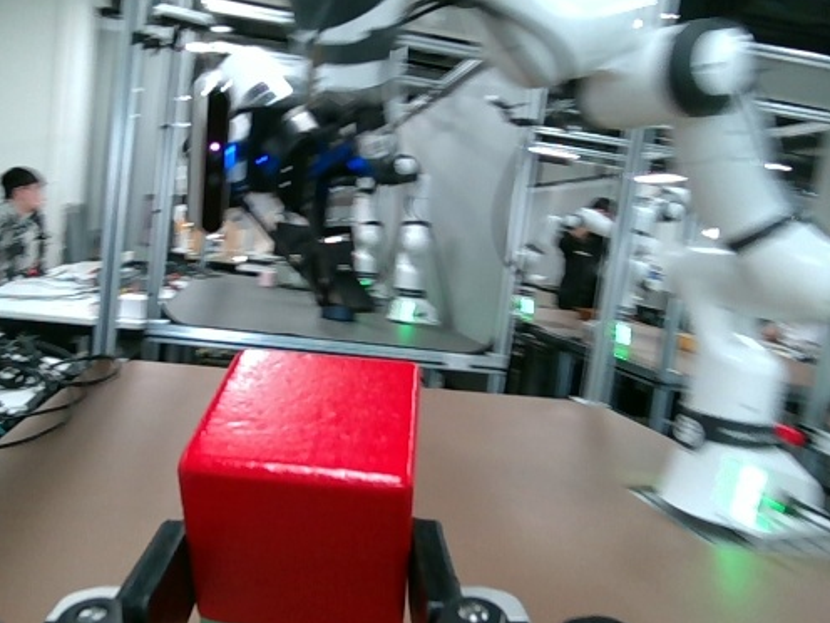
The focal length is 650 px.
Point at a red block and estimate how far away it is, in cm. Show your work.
Pixel: (295, 468)
Edges: (181, 483), (410, 502)
Apparent size = sqrt((410 - 181)^2 + (502 - 483)^2) = 230 px
Actual size: about 4.8 cm
Distance = focal length * actual size / apparent size = 650 * 4.8 / 230 = 13.6 cm
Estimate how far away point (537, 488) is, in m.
0.97
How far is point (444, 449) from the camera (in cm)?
110.3
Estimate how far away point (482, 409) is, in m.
1.44
